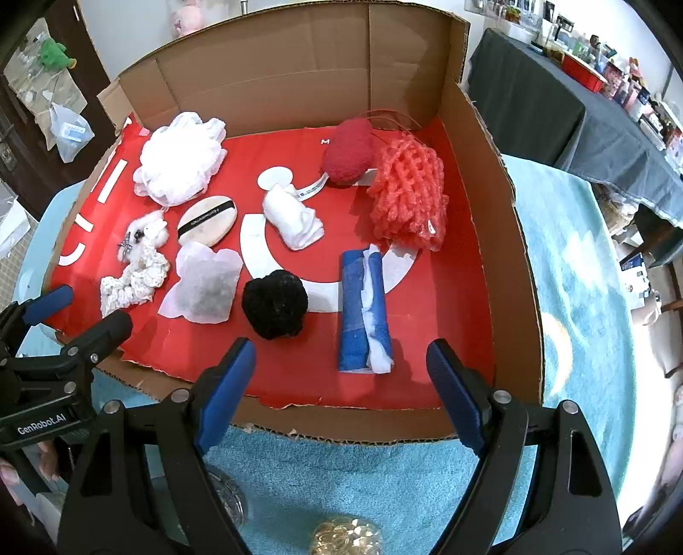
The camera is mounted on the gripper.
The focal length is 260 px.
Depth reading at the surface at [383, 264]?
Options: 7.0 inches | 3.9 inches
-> 7.0 inches
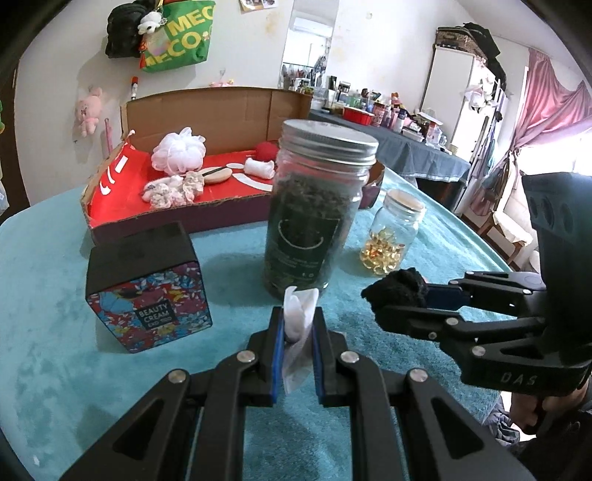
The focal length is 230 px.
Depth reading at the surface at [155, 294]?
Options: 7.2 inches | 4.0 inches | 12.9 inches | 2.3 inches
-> 4.0 inches
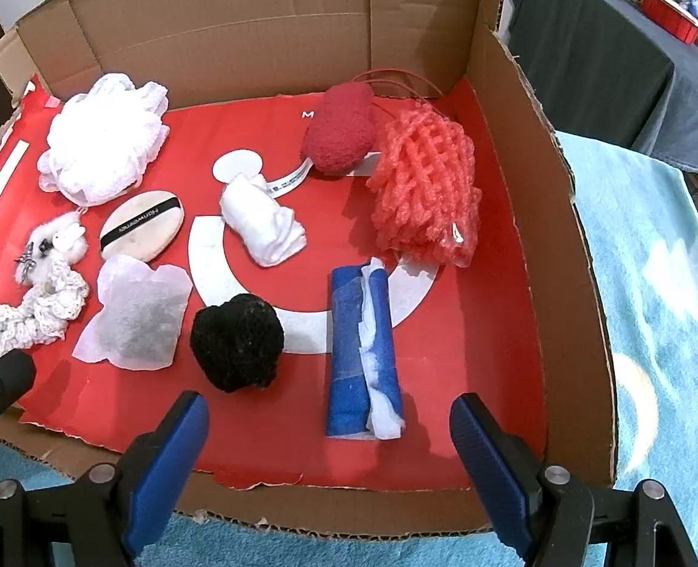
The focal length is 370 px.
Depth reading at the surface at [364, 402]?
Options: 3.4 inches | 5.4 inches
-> 5.4 inches
